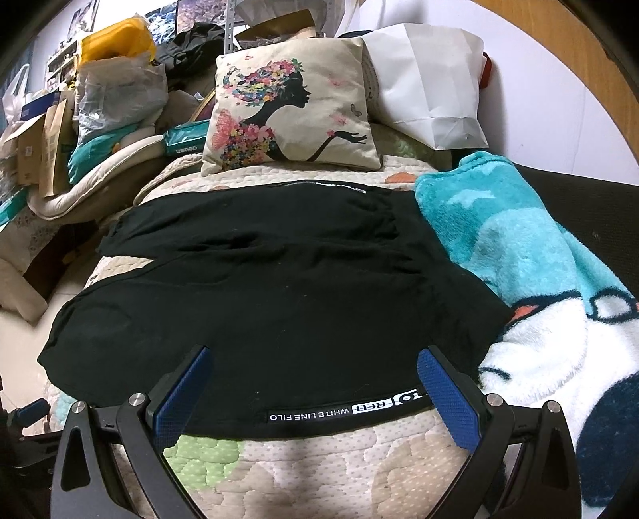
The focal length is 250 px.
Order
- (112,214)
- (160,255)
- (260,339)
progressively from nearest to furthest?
(260,339) < (160,255) < (112,214)

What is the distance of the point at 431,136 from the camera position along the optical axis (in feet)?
1.38

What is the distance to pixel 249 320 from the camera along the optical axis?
199mm

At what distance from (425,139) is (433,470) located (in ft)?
1.84

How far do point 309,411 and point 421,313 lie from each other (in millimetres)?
127

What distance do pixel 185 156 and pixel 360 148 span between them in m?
0.41

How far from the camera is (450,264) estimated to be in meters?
0.23

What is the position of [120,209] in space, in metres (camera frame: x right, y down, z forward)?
(-0.536, -0.179, 0.495)

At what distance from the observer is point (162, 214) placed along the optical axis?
1.072 ft

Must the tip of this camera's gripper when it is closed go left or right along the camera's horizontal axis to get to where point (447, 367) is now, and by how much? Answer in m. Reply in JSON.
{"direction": "right", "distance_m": 0.053}

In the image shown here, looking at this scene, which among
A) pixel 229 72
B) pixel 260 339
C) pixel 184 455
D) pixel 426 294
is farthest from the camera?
pixel 229 72

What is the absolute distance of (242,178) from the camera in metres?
0.43

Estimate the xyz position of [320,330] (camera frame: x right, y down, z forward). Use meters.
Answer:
(0.003, 0.045, 0.196)

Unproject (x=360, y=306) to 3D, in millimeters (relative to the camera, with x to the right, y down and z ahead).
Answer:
(39, 28, 211)

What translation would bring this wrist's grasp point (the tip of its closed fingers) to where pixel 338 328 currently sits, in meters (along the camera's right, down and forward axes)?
(0.018, 0.007, 0.068)

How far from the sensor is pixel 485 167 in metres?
0.27

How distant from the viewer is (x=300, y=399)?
0.16m

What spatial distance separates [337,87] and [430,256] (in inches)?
15.76

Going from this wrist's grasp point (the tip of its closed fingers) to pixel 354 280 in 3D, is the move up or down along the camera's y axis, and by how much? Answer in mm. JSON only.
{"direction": "up", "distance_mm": 31}

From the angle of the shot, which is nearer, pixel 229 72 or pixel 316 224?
pixel 316 224

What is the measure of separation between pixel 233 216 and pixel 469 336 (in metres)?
0.30

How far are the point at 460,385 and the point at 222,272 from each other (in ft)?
0.74

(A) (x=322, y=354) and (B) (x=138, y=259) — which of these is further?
(B) (x=138, y=259)

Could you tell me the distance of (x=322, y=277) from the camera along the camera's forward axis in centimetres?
23.3

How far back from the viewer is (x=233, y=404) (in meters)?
0.15

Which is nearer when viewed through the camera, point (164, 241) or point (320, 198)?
point (164, 241)

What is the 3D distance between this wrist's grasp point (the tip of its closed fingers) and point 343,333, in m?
0.07
